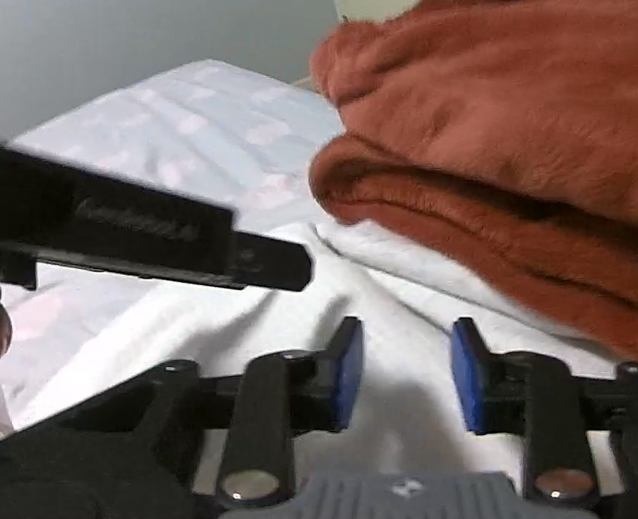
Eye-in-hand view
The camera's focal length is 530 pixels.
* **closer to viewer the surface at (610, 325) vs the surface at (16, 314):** The surface at (610, 325)
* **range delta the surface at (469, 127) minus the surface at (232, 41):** -1.88 meters
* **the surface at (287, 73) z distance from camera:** 2.29 meters
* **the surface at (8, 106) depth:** 1.70 meters
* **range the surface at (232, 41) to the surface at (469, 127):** 2.11 meters
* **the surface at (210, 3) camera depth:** 1.96 meters
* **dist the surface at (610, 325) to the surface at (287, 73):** 2.30 meters
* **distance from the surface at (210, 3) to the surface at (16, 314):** 1.81 meters
